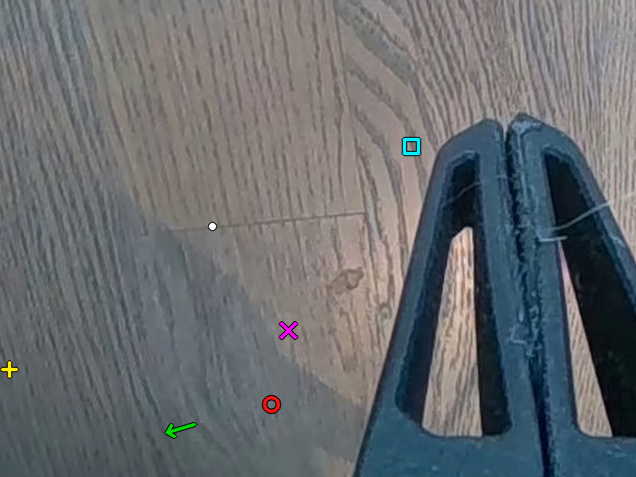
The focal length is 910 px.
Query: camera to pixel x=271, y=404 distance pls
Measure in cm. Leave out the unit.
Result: 54.5
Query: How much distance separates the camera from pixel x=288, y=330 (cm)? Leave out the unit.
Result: 52.1
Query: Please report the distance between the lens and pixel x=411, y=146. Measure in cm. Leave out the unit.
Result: 46.2
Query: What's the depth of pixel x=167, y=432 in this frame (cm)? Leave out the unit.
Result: 56.3
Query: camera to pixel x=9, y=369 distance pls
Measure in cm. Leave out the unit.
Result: 55.5
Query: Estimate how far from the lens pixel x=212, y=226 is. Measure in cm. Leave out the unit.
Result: 49.7
